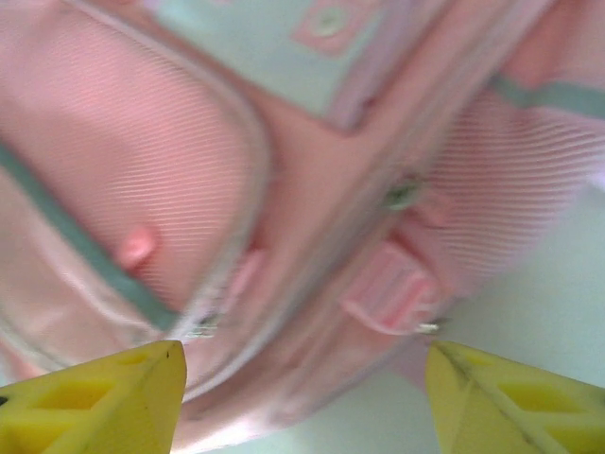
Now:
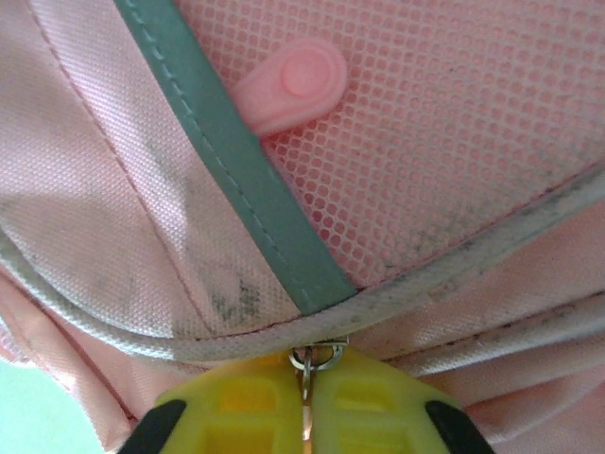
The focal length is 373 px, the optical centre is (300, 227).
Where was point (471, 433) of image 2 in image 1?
on the gripper
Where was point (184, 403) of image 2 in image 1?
on the gripper
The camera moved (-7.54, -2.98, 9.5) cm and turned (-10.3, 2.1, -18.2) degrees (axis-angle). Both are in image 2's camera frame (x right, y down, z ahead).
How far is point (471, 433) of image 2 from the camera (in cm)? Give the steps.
Same point in image 1: it moves with the camera, so can't triangulate
Estimated depth ≈ 5.5 cm
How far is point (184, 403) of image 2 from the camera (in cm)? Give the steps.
Same point in image 1: it moves with the camera, so can't triangulate
Estimated depth ≈ 6.3 cm
